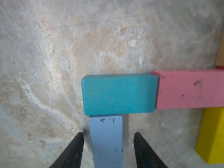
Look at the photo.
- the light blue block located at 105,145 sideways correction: 0.4 cm left
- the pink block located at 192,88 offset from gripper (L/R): 6.6 cm right
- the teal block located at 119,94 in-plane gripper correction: 0.7 cm right and 4.7 cm up
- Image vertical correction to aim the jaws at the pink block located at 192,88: Up
